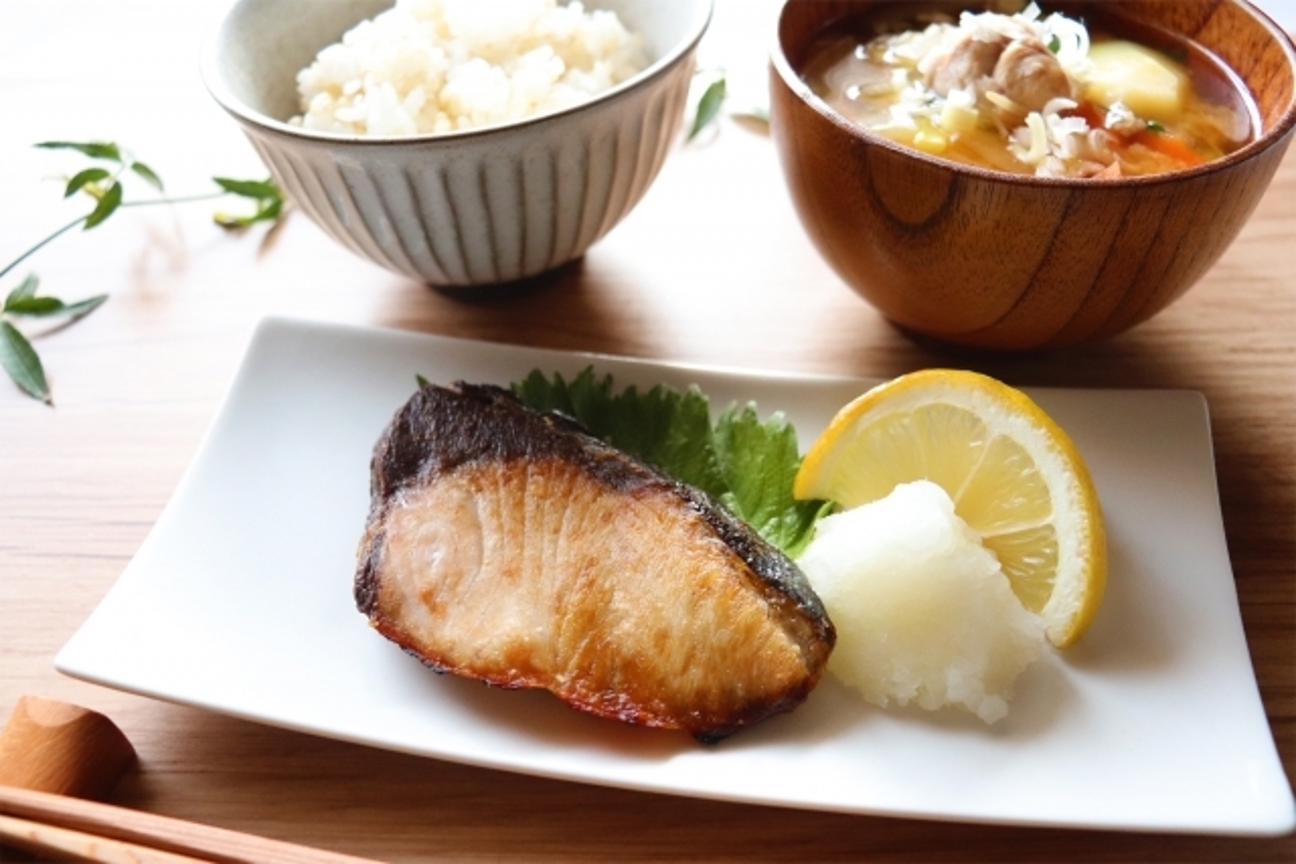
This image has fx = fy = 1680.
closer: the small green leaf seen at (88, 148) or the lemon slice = The lemon slice.
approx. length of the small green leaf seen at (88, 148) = 2 cm.
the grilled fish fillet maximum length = 10 cm.
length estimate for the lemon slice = 6 cm.
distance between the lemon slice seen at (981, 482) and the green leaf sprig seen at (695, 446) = 6 cm.
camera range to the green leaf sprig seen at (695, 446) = 37 cm.
